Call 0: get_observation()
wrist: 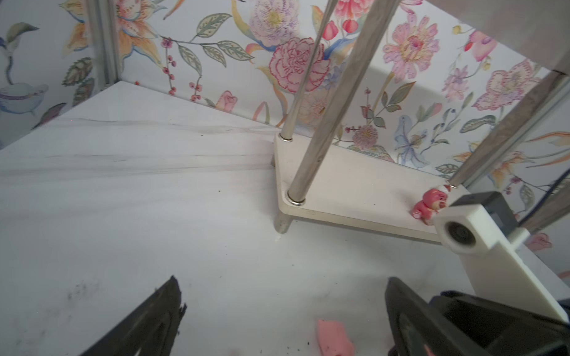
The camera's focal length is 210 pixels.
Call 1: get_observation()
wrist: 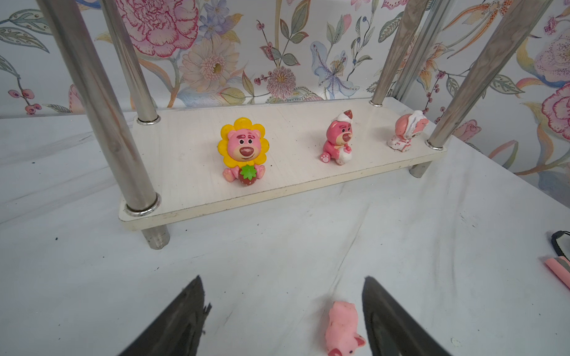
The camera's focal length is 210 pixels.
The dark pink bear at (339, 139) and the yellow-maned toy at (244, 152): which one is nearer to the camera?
The yellow-maned toy.
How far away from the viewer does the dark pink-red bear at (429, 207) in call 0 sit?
13.9 inches, roughly.
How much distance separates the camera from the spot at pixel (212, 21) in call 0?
Roughly 18.8 inches from the viewpoint.
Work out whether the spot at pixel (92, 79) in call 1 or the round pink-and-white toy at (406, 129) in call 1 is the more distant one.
The round pink-and-white toy at (406, 129) in call 1 is deeper.
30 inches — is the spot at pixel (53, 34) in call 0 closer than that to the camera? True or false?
True
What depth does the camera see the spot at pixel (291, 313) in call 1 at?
The spot at pixel (291, 313) in call 1 sits about 8.8 inches away.
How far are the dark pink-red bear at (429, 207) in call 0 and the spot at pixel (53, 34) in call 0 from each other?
~28.0 inches
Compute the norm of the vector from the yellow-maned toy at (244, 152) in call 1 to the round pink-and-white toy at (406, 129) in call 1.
10.0 inches or so.
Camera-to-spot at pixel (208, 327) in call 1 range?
I'd say 8.1 inches.
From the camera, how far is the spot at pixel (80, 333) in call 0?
Roughly 7.1 inches.
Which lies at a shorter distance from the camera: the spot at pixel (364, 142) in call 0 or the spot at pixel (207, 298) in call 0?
The spot at pixel (207, 298) in call 0, it seems.
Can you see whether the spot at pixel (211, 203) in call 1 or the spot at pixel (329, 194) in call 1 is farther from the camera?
The spot at pixel (329, 194) in call 1 sits farther back.
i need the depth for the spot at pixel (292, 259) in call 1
Looks like 10.4 inches.
